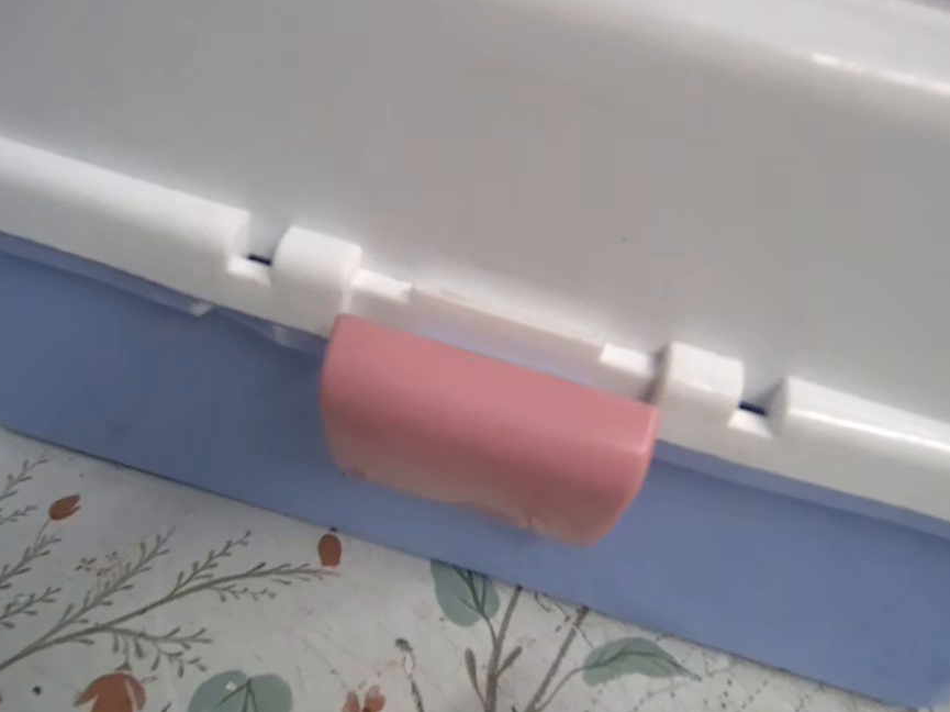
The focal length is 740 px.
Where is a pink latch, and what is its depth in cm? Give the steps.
Location: (470, 431)
Edges: (322, 388), (641, 484)
Size in pixels = √((641 - 322)² + (484 - 388)²) = 333 px
Physical size ≈ 4.9 cm
Depth = focal length × physical size / size in pixels = 740 × 4.9 / 333 = 10.9 cm
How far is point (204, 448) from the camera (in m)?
0.164
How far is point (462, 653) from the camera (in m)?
0.166
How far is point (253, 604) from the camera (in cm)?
16.5
